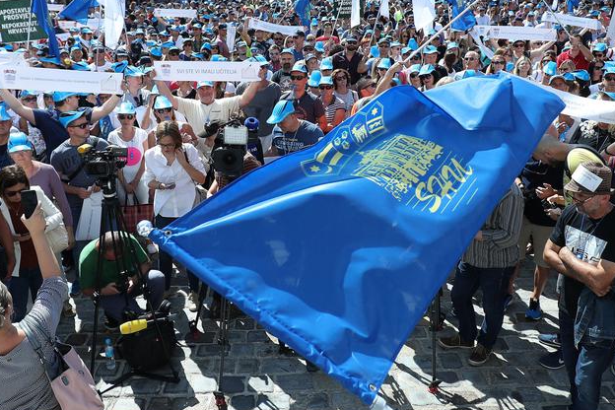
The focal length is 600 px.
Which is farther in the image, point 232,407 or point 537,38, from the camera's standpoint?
point 537,38

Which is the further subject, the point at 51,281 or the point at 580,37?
the point at 580,37

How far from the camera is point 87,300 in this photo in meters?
6.39

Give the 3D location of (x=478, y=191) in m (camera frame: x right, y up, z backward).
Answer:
(0.82, 0.07, -2.93)

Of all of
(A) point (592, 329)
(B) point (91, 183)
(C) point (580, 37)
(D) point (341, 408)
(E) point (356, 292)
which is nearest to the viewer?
(E) point (356, 292)

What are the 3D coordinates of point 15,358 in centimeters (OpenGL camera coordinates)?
(-142, -73, -293)

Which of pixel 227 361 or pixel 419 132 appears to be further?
pixel 227 361

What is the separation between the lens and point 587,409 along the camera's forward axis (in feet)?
13.7

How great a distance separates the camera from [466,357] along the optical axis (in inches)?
215

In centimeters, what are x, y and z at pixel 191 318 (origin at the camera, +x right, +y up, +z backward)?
(-116, -111, -604)

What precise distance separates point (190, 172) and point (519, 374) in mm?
3376

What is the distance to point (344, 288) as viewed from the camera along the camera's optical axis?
2.70 metres

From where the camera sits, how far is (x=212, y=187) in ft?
19.7

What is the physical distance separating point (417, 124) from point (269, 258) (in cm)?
111

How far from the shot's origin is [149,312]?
5213 mm

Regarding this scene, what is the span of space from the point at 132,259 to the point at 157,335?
2.21 ft

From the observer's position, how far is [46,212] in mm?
4768

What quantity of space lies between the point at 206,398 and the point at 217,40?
10518 millimetres

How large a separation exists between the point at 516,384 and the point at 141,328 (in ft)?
10.1

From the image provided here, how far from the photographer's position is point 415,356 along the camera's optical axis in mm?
5463

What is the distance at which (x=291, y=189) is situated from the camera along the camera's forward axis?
3.04m

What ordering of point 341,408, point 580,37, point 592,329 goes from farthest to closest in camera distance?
point 580,37 → point 341,408 → point 592,329

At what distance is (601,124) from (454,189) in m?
3.65
